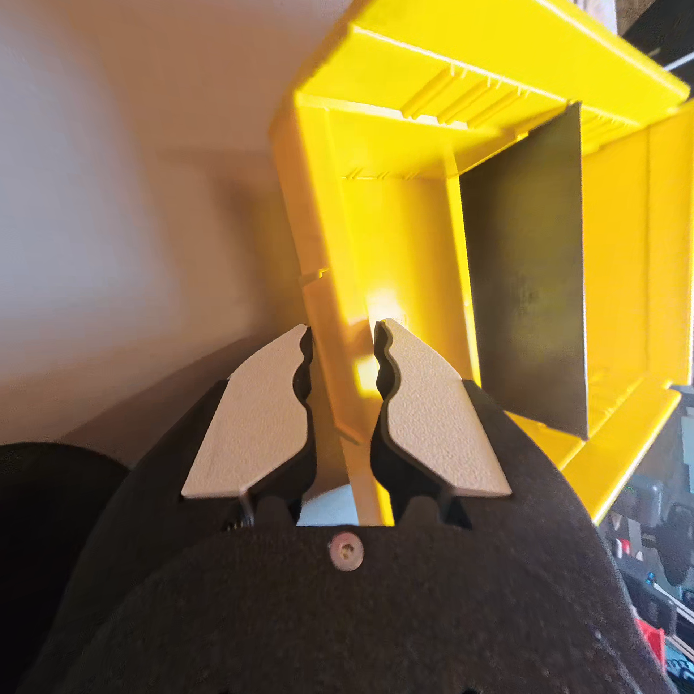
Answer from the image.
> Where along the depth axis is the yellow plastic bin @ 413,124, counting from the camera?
13.1 cm
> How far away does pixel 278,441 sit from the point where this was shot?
7.3 cm
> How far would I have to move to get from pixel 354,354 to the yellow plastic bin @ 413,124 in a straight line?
10.7 cm
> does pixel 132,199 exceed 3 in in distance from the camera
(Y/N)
Y
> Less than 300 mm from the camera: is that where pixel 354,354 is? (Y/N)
Y
